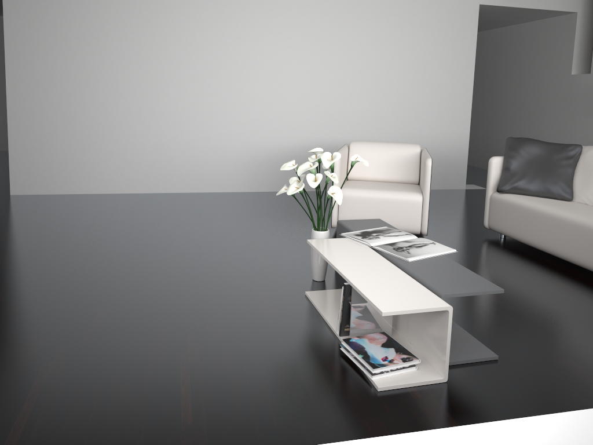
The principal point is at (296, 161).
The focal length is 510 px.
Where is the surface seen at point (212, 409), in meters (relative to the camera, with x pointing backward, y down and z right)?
(-1.79, 0.87, -0.29)

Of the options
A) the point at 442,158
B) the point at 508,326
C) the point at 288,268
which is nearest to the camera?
the point at 508,326

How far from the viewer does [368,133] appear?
6.03m

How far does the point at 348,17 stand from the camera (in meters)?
5.80

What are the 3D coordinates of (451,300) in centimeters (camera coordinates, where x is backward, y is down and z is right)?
(-283, 77, 86)

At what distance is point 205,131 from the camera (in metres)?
5.59

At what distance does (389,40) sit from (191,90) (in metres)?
2.35

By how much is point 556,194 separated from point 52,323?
349 cm

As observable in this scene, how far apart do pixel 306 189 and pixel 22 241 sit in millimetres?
3102

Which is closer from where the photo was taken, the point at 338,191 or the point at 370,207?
the point at 338,191

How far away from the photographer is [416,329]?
2.21 meters

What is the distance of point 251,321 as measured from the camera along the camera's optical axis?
2494mm

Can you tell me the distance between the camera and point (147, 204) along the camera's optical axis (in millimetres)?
5001

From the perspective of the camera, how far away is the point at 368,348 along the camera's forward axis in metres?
2.16

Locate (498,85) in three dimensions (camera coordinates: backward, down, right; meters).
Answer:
(-8.04, -1.19, 3.19)

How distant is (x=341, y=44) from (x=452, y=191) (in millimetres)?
2245

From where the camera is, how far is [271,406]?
182 cm

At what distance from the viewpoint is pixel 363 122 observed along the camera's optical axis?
19.7 feet

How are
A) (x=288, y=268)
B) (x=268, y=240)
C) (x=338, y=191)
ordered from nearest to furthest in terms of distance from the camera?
(x=338, y=191)
(x=288, y=268)
(x=268, y=240)

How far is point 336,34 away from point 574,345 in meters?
4.21

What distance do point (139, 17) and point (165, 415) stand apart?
4415 mm

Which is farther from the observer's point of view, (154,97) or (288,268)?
(154,97)
